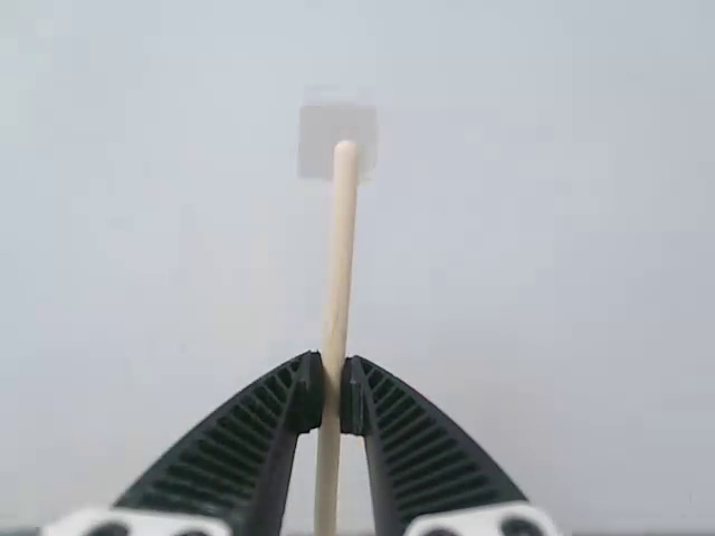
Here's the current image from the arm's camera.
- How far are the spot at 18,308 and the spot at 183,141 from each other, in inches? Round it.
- Roughly 8 inches in a straight line.
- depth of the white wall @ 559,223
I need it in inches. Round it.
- The camera is 16 inches from the white wall @ 559,223.
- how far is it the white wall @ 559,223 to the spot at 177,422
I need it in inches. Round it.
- I get 15 inches.
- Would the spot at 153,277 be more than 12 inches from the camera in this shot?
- yes
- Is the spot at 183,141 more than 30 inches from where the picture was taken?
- no
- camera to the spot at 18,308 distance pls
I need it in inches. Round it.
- Maybe 17 inches.
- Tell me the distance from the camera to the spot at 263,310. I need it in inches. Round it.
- Close to 17 inches.
